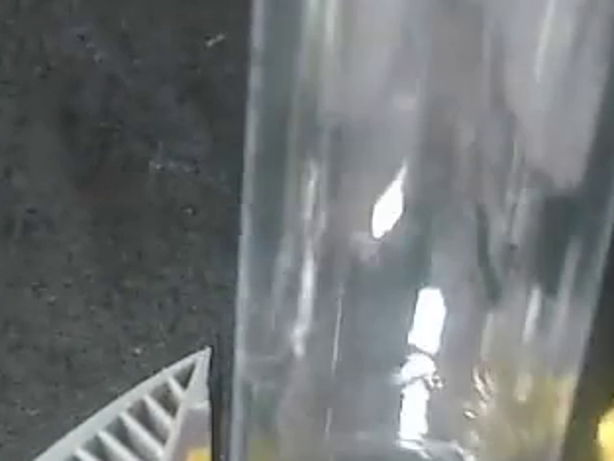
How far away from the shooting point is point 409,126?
100mm

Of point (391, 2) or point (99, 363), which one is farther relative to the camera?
point (99, 363)

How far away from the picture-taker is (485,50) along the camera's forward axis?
98 millimetres

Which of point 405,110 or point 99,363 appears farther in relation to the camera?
point 99,363

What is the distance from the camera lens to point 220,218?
138 mm

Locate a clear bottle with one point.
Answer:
[446,189]

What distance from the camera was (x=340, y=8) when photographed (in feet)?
0.324

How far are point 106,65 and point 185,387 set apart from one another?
49mm

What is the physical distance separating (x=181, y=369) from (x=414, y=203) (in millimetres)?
43

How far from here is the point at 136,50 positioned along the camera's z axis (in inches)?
5.21

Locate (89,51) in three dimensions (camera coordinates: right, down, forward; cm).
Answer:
(-3.2, -2.6, 13.4)

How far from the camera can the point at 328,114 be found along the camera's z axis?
10.2cm

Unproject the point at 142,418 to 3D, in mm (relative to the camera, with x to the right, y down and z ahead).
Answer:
(-21, 24, 115)

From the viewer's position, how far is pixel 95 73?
0.135 meters

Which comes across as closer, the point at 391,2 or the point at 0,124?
the point at 391,2

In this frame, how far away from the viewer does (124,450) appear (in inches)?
4.25

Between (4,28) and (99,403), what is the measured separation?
0.064m

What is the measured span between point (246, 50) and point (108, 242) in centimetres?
3.9
